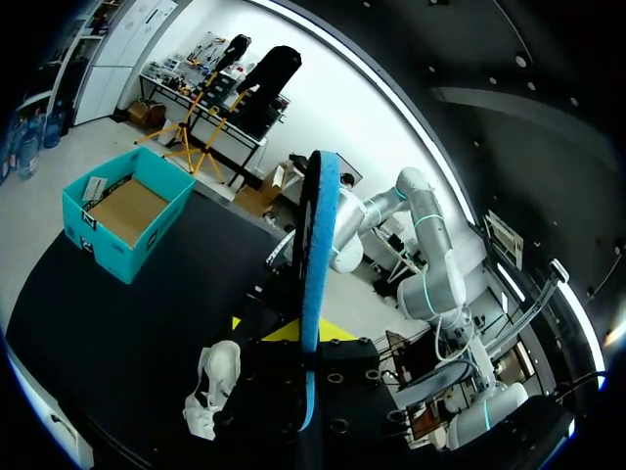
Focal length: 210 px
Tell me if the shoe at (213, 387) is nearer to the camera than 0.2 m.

nope

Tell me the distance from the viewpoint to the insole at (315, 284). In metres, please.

Around 0.07 m.

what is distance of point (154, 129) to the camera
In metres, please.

Point (154, 129) sits about 2.08 m away.

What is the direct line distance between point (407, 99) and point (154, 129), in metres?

About 3.71 m, straight-line.

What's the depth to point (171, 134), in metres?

About 2.10 m from the camera.

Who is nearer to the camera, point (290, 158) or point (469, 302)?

That would be point (290, 158).

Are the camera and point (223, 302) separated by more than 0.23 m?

yep

